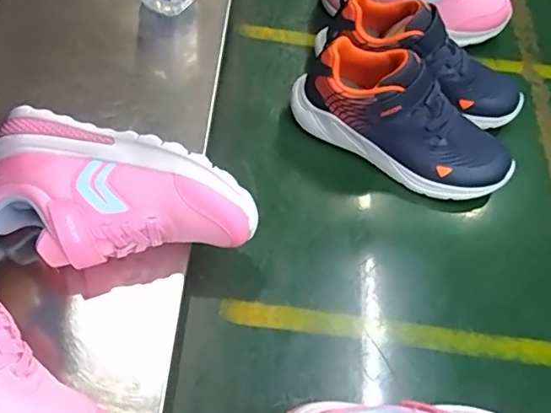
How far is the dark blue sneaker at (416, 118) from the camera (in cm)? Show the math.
Edge pixels: (312, 64), (512, 175)
Actual size across the view ≈ 23.0 cm
Size in pixels = √((512 − 312)² + (175 − 64)²) = 229 px
Focal length ≈ 530 px
Depth = focal length × actual size / size in pixels = 530 × 23.0 / 229 = 53.2 cm
